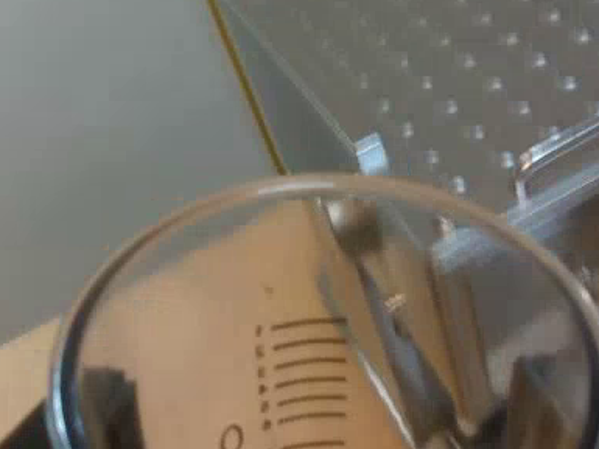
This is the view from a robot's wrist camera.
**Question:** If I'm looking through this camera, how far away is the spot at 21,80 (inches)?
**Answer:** The spot at 21,80 sits about 43.7 in away.

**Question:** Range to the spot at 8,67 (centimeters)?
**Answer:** Depth: 110.0 cm.

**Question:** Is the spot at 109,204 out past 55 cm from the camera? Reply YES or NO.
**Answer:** YES

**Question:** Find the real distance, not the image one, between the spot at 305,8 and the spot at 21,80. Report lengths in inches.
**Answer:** Just about 30.3 in.

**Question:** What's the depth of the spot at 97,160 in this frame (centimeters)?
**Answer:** About 118.3 cm from the camera.

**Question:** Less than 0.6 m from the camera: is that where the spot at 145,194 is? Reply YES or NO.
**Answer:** NO

